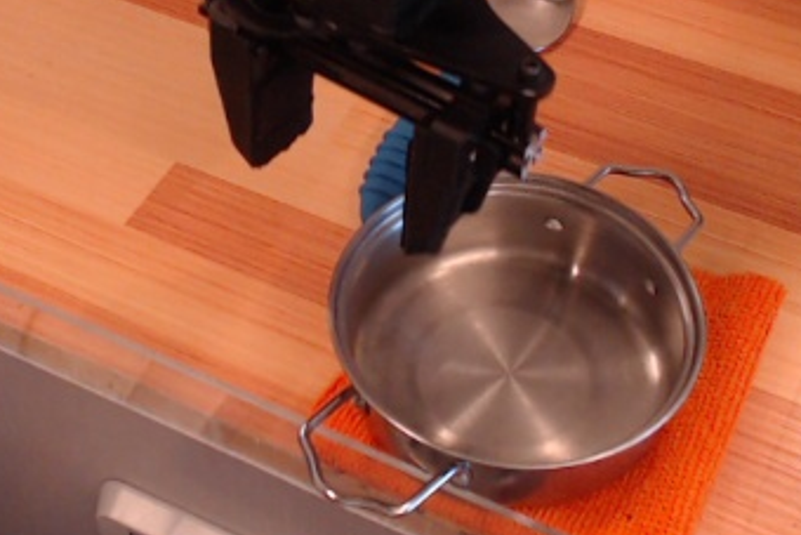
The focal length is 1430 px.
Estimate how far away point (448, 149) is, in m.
0.341
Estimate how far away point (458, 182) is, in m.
0.347
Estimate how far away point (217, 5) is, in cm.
36.7
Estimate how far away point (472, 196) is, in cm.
38.2
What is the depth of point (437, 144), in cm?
34.2
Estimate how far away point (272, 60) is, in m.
0.377
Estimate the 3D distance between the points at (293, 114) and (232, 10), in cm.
4.6
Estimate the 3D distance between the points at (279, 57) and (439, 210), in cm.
6.2
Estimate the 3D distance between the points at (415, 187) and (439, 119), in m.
0.024
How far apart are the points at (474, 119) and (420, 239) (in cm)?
4.4
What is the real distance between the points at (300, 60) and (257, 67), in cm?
1.1
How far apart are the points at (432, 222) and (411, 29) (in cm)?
5.2
